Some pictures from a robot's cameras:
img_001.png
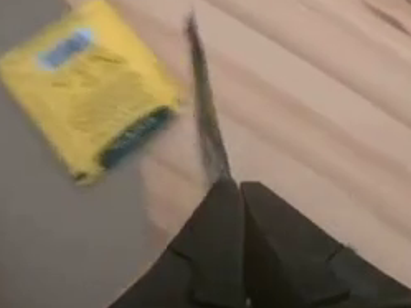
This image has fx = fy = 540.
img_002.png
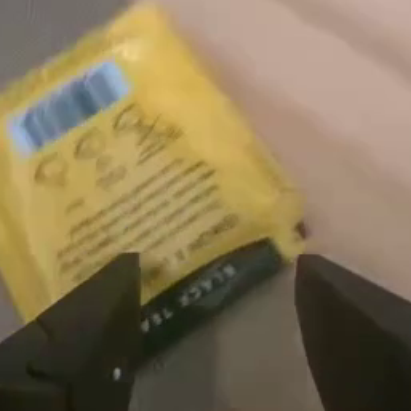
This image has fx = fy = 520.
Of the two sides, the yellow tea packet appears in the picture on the left.
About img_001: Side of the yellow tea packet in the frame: left.
